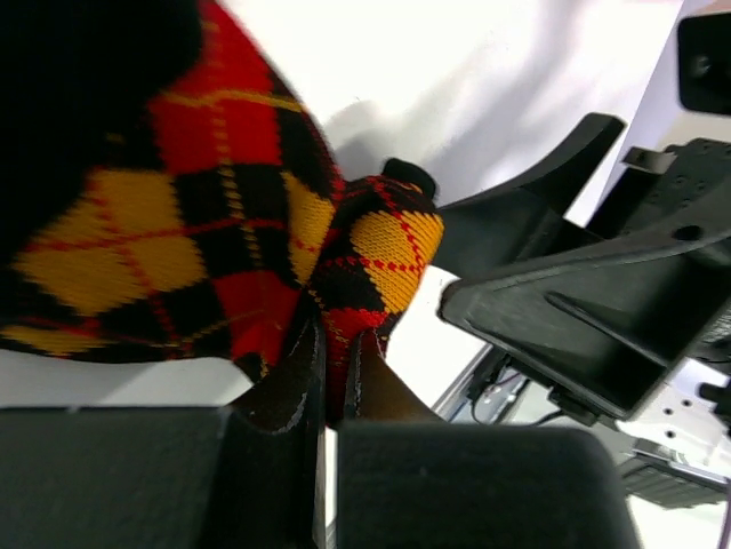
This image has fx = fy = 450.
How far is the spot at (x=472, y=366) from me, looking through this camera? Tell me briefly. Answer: I'd estimate 48.0 cm.
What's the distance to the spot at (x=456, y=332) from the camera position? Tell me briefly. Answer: 37.1 cm, roughly.
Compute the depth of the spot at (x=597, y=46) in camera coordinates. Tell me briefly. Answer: Roughly 31.6 cm.
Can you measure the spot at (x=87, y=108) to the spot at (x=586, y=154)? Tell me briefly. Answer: About 20.0 cm.
